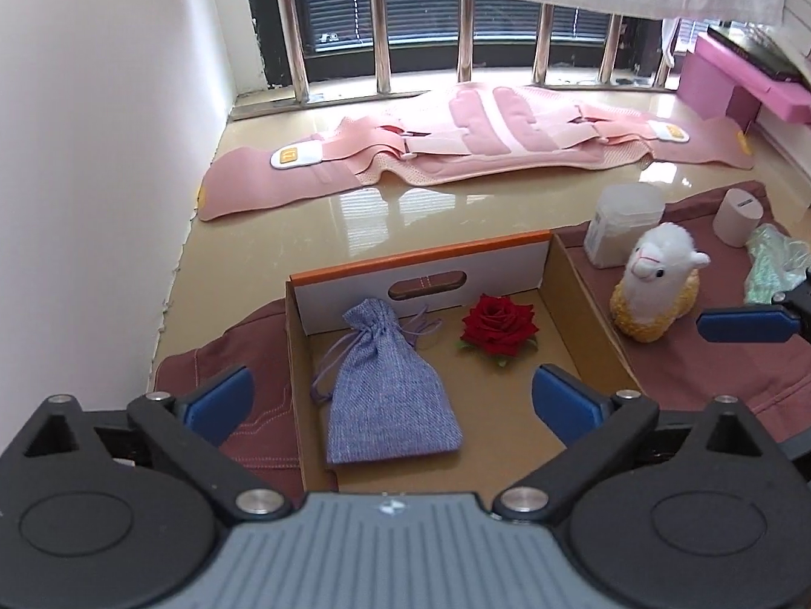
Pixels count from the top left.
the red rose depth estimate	350 millimeters
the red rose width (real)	57 millimeters
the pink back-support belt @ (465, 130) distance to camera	607 millimeters
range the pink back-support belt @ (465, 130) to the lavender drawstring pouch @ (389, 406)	427 millimeters
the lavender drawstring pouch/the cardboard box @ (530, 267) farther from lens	The cardboard box
